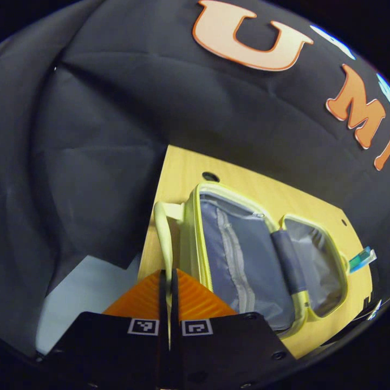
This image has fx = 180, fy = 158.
Along the viewing direction, how far away is the point at (243, 114)? -> 464 millimeters
Let me know the depth of the point at (76, 147). -> 408 millimeters
Could you estimate how far the point at (120, 104) is from the camera? -> 400 millimeters
What distance separates the point at (119, 156) from the camera? -> 516 millimeters
Give the 3D distance separating the point at (120, 104) and the point at (119, 156). -> 198 millimeters
